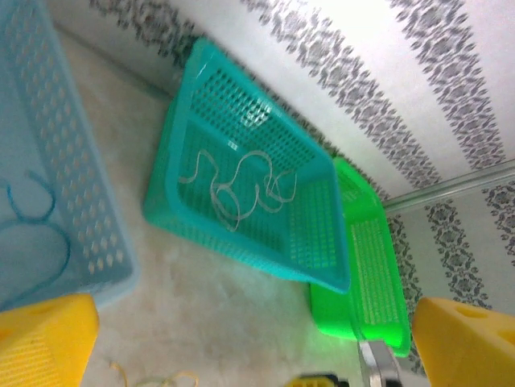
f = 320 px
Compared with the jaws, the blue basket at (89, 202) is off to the left.
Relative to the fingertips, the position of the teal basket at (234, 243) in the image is higher.
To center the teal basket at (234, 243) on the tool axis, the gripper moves 2.0 centimetres to the left and 11.3 centimetres down.
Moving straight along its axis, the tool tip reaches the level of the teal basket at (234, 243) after 20.1 centimetres.
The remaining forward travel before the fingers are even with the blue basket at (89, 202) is 17.3 centimetres.
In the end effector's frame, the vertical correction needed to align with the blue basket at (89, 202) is 5.3 centimetres down.
